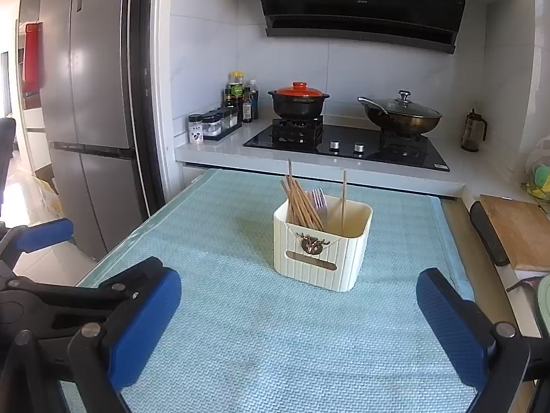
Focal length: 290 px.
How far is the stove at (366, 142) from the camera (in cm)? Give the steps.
Real span ≈ 73.2 cm
Opposite edges: (263, 130), (437, 151)
Apparent span = sqrt((437 - 263)^2 + (151 - 130)^2) = 175 px
Distance = focal length * real span / apparent span = 290 * 73.2 / 175 = 121.3 cm
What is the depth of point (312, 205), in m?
0.560
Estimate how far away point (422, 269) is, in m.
0.542
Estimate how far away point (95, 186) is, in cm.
113.4
